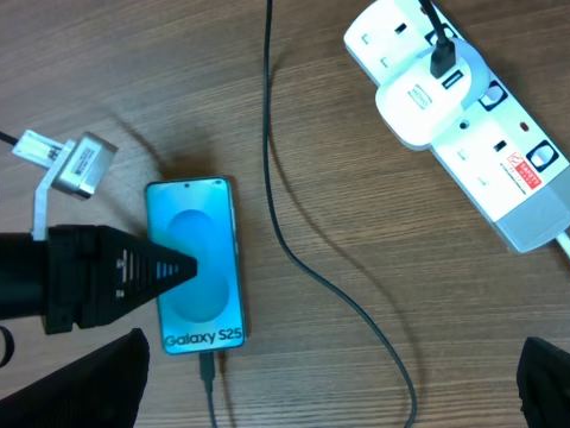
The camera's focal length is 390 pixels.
The left/right displacement of the phone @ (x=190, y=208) relative to the tool tip is 0.120 m to the left.
The gripper's remaining advance to be level with the phone is 0.219 m.
